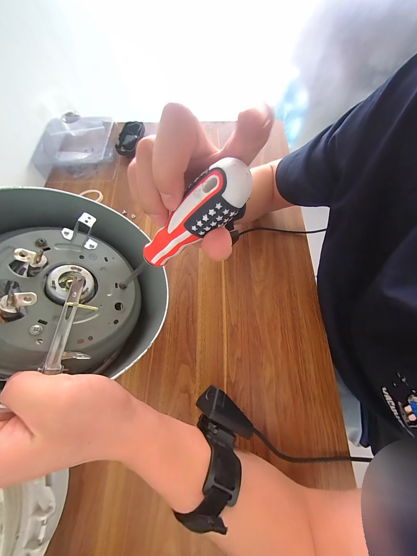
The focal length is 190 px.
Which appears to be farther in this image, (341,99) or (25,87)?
(341,99)

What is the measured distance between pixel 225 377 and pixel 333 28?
1.316 metres

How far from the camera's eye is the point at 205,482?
0.168 meters

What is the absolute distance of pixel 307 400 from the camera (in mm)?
304

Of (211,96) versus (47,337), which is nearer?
(47,337)

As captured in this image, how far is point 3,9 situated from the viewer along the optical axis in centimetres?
37.1

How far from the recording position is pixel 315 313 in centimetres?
35.3

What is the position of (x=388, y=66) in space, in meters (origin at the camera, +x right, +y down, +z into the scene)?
(0.894, -1.049, 0.965)

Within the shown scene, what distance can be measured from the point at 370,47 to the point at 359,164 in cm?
125.4

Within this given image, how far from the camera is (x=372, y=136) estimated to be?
0.666ft

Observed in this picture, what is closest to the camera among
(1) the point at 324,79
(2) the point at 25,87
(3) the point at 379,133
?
(3) the point at 379,133

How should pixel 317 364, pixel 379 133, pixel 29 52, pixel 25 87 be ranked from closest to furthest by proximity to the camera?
pixel 379 133
pixel 317 364
pixel 29 52
pixel 25 87

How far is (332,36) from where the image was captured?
0.791 metres

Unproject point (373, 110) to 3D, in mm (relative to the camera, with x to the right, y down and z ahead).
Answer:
(169, -172, 200)

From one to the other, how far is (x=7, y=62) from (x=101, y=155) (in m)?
0.271

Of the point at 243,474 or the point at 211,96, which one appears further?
the point at 211,96

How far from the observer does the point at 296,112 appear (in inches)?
42.72

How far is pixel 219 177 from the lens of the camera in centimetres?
11.3

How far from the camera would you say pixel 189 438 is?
0.186 metres

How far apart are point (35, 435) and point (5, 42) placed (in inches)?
29.69

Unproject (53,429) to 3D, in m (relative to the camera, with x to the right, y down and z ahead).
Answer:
(-0.096, 0.094, 0.120)

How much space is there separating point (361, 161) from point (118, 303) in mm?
317

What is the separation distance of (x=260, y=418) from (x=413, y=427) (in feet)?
0.738
